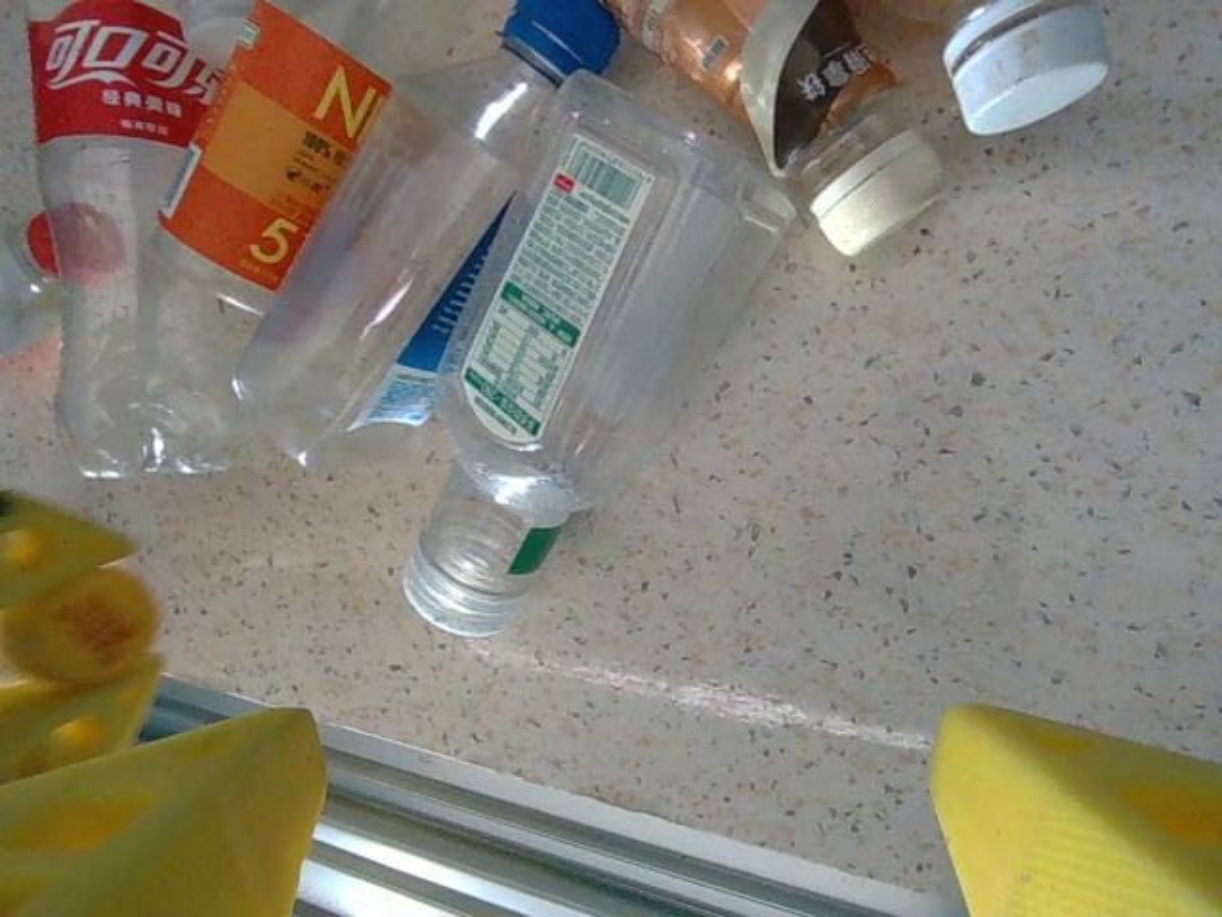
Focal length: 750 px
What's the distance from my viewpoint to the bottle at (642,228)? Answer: Around 6.7 in.
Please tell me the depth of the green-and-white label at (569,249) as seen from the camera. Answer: Around 7.1 in.
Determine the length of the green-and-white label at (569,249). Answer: Around 3.0 in.
